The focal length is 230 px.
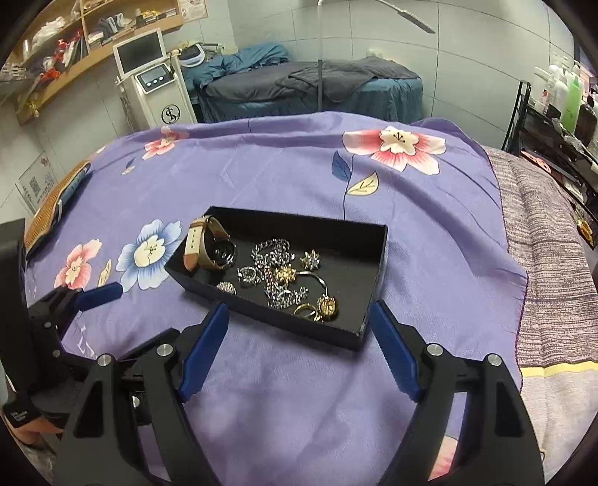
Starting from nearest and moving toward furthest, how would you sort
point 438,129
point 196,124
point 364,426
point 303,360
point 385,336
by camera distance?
point 385,336 → point 364,426 → point 303,360 → point 438,129 → point 196,124

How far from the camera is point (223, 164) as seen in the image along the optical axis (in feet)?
1.320

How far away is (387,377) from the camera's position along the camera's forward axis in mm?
134

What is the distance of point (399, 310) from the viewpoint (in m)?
0.165

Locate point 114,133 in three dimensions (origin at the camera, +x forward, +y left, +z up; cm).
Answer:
(125.9, 149.2, 87.9)

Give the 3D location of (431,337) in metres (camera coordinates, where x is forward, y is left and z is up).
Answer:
(0.144, -0.102, -0.074)

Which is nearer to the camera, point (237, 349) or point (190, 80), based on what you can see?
point (237, 349)

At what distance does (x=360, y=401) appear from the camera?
0.126m

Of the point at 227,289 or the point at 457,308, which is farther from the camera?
the point at 227,289

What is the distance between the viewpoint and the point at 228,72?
137.4 cm

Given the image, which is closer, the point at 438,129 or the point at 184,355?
the point at 184,355

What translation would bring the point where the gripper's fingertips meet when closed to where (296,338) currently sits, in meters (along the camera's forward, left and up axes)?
(0.046, 0.002, -0.042)

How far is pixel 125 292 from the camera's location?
241mm

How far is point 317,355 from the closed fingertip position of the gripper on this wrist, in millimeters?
62

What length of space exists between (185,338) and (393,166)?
312 millimetres

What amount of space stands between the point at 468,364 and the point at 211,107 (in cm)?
188.6

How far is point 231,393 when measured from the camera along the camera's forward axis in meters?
0.150

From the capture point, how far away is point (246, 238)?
10.34 inches

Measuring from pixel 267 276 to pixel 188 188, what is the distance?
263mm

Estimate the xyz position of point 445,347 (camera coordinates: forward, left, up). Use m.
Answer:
(0.135, -0.113, -0.081)

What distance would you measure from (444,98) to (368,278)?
4.162ft

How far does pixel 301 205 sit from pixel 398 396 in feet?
0.764

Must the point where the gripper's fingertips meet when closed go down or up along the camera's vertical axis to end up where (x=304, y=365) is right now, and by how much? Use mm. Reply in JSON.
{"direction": "down", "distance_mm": 59}

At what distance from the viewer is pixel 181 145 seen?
0.513 m

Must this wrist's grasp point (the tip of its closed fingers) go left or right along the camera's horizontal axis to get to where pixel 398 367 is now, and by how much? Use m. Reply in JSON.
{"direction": "right", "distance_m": 0.038}

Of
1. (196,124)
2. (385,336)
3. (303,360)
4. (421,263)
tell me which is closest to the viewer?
(385,336)

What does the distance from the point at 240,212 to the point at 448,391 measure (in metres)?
0.234
